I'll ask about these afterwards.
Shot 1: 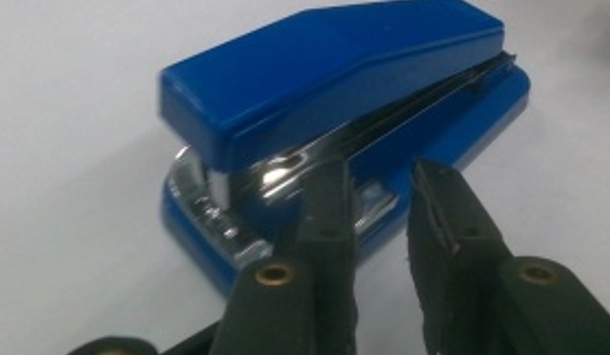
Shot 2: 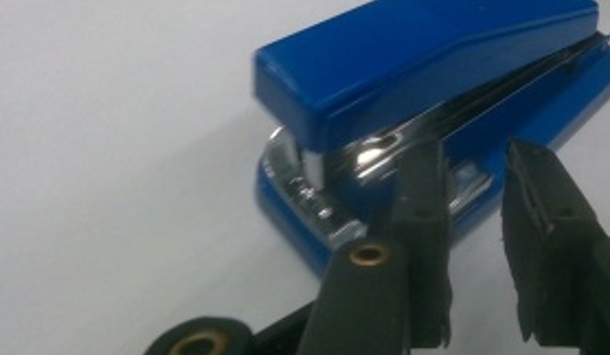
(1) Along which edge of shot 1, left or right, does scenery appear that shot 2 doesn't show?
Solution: Right
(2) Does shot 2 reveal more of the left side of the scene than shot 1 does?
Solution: Yes
